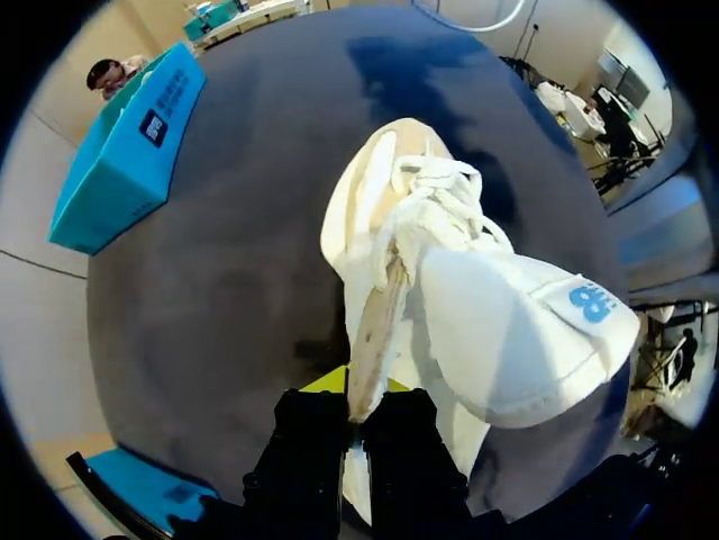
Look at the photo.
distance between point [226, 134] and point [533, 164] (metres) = 0.42
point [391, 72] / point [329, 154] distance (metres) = 0.20
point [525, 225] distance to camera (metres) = 0.21
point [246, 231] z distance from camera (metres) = 0.23
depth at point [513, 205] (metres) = 0.21
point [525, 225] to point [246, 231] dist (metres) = 0.30
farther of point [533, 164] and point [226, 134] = point [226, 134]
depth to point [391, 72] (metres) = 0.26
